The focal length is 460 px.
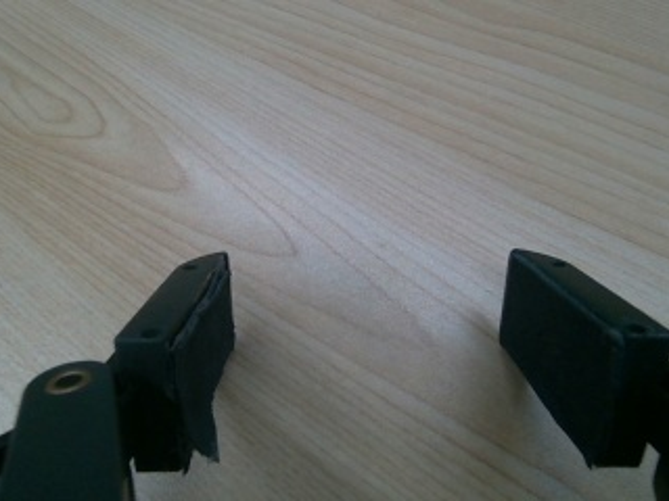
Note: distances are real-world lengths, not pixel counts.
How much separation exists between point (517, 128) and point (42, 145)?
148 millimetres

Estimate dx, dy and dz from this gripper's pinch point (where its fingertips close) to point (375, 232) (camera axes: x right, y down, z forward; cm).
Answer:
(0.3, -1.1, 1.1)

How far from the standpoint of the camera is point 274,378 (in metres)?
0.104

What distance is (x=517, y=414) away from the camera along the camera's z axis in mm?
101

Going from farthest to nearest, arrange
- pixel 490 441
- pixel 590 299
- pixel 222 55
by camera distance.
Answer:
pixel 222 55 → pixel 490 441 → pixel 590 299

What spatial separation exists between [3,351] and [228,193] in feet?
0.221

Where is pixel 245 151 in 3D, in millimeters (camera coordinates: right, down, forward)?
(-27, -30, 138)

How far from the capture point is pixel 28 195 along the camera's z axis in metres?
0.129

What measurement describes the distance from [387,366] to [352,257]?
0.098ft

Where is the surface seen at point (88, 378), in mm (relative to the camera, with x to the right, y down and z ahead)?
(-34, 18, 62)

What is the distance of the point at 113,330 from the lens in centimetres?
10.9

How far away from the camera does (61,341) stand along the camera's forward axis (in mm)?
107

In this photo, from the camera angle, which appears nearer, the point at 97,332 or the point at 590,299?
the point at 590,299

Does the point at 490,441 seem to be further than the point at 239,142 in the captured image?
No

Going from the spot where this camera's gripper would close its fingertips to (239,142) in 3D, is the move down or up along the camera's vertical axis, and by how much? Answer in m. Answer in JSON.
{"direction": "up", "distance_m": 0.040}

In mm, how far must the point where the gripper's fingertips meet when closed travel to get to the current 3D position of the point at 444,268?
22

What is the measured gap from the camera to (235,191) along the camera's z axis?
0.429 ft

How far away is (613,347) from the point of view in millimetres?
64

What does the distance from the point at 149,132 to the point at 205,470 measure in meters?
0.101

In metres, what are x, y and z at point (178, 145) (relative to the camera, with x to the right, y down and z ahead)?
(-0.048, -0.033, 0.140)

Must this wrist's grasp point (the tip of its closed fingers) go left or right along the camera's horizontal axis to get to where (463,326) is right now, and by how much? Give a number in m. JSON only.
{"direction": "right", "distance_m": 0.024}

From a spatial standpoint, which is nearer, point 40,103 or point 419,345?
point 419,345

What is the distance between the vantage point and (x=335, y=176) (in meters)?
0.133

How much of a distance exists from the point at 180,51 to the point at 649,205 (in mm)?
160

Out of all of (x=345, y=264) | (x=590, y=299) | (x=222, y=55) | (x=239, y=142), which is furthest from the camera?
(x=222, y=55)

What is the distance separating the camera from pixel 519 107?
0.148m

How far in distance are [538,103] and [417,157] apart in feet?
0.158
